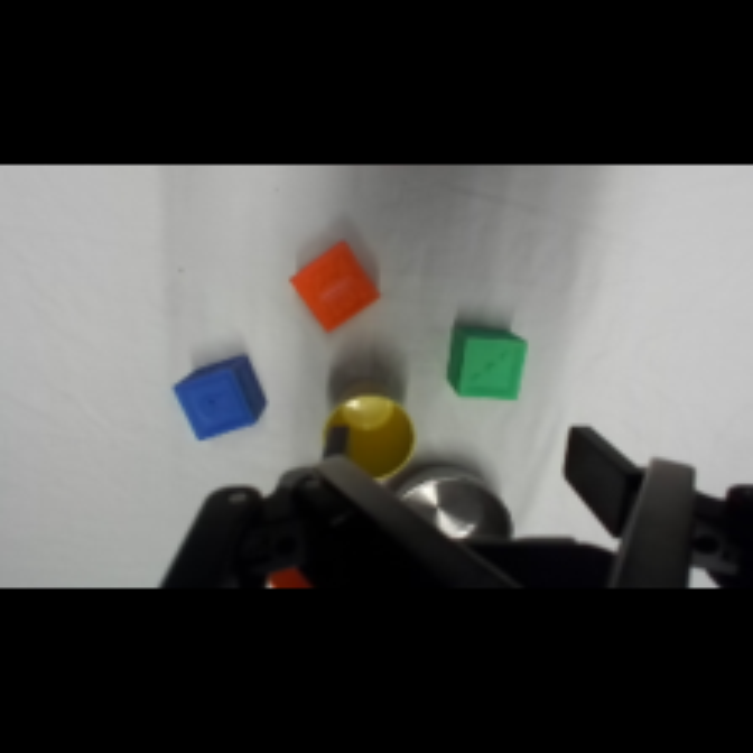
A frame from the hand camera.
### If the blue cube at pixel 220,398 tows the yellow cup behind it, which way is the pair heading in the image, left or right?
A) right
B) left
B

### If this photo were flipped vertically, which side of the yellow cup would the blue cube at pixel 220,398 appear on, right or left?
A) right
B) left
B

